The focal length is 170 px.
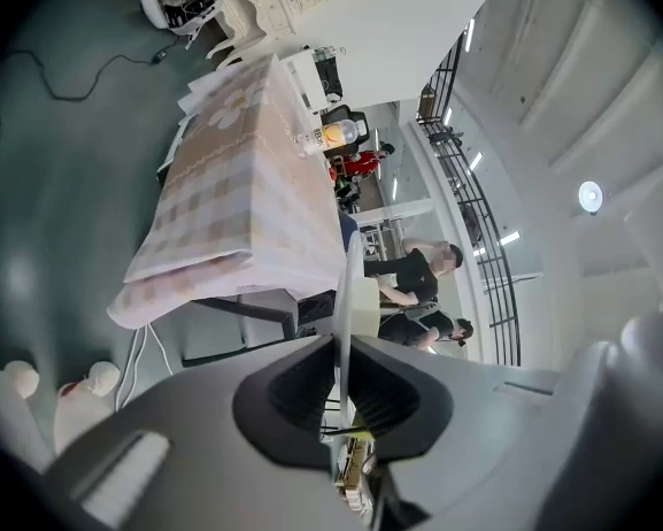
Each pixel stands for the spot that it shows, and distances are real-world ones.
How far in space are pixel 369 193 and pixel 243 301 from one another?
623.8 centimetres

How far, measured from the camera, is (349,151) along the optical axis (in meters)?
1.59

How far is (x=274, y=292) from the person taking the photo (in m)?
0.75

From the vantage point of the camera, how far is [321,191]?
1.980 ft

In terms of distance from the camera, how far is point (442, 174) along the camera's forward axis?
286.5 cm

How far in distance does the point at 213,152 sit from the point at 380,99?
98.46 inches

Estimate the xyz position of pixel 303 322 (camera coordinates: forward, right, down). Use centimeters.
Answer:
(95.0, -15.5, 31.8)

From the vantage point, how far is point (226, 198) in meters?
0.21

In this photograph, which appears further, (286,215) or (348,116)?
(348,116)

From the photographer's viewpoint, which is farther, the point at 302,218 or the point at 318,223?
the point at 318,223

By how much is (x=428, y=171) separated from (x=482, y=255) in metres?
2.11

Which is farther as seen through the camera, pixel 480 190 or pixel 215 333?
pixel 480 190

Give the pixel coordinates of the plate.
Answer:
(349,289)

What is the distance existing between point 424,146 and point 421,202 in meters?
1.42

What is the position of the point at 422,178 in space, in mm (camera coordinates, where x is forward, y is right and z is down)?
(3158, 1931, -1841)

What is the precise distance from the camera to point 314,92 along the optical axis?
664mm

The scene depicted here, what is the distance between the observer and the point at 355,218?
10.951 feet

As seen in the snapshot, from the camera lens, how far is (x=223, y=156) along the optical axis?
0.775 ft
